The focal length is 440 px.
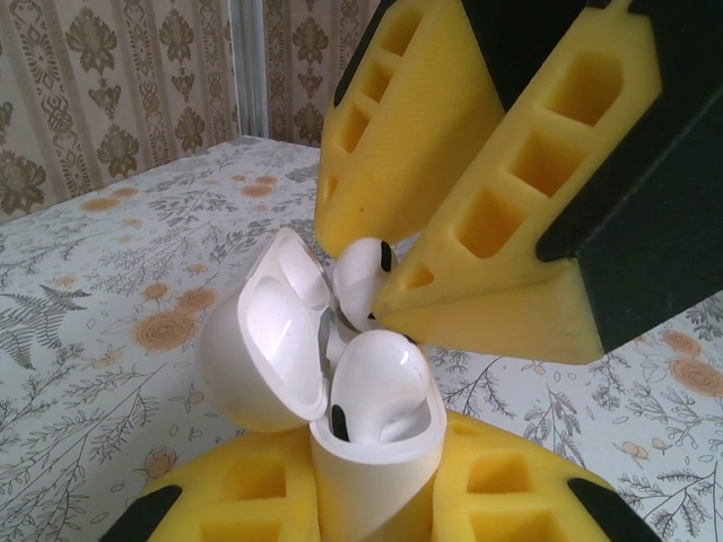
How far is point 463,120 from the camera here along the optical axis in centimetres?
10.5

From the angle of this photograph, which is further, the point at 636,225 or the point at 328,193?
the point at 328,193

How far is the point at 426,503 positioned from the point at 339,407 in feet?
0.06

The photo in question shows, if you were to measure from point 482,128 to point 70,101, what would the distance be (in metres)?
0.60

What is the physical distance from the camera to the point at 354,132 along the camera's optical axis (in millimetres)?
108

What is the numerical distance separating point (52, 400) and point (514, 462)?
300 mm

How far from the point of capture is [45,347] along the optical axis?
12.14 inches

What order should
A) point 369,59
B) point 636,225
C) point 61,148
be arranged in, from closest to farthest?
point 636,225
point 369,59
point 61,148

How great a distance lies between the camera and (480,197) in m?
0.07

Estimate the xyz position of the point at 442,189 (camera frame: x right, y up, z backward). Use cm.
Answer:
(2.0, 2.1, -11.3)

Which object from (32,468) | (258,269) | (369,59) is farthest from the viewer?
(32,468)

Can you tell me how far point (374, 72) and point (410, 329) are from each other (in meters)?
0.06

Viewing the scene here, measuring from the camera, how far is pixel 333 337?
8.6 cm

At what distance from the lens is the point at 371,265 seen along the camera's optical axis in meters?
0.09

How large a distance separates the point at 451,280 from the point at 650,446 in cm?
27.6

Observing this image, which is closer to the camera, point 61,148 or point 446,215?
point 446,215

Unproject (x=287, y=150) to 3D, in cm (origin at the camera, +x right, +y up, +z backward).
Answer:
(-12.8, 19.9, -72.5)

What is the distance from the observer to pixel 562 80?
64 millimetres

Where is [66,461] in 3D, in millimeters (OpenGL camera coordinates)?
(-162, -103, -236)

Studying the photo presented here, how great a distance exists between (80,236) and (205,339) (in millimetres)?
469

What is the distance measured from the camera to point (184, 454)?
244 millimetres

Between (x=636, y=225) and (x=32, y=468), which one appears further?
(x=32, y=468)

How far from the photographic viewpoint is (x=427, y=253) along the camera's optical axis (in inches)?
2.96
